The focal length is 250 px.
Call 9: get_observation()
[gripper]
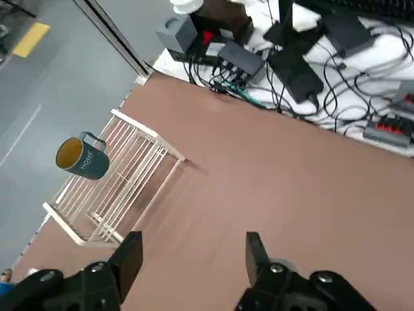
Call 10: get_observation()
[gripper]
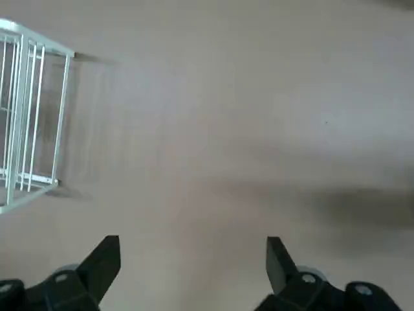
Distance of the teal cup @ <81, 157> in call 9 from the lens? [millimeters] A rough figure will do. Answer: 562
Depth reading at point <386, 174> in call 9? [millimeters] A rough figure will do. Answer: 582
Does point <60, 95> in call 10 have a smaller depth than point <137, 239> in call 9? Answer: no
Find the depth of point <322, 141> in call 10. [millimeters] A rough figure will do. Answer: 594
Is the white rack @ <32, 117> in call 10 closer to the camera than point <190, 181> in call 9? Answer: yes
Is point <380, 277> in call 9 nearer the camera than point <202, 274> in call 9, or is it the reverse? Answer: point <380, 277> in call 9
